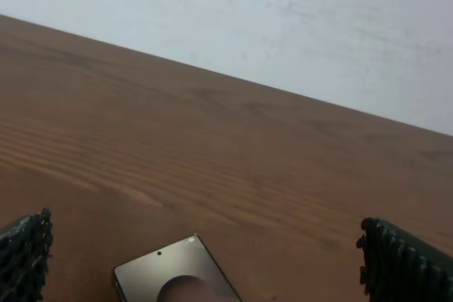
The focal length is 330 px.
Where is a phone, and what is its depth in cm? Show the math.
Location: (175, 274)
Opposite edges: (116, 268), (218, 268)
Size in the image = 218 − 116 = 102 px
Actual size ≈ 7.8 cm
Distance from the camera = focal length × actual size ÷ size in the image = 330 × 7.8 ÷ 102 = 25.2 cm
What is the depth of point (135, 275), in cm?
24.3
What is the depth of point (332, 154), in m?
0.480
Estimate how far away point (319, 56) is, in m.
0.599
